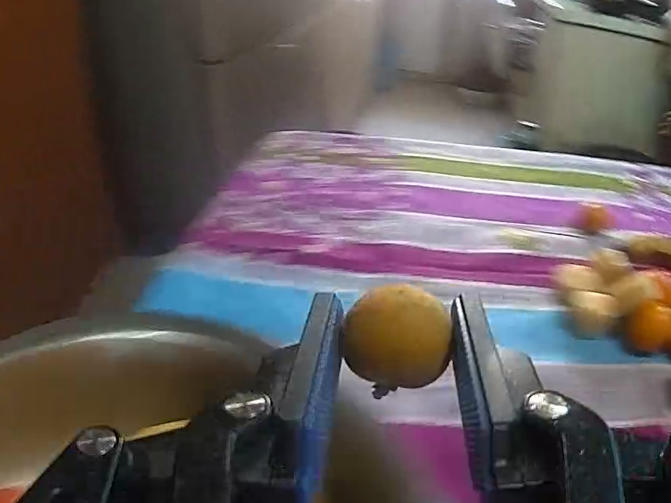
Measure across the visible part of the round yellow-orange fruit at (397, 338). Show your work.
Actual span ~ 2.5 cm
Endpoints: (384, 284), (409, 388)
Span in pixels = sqrt((409 - 384)**2 + (388 - 284)**2) = 107 px
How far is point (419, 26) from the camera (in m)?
3.000
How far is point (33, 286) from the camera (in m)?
0.691
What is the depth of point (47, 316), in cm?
72.9
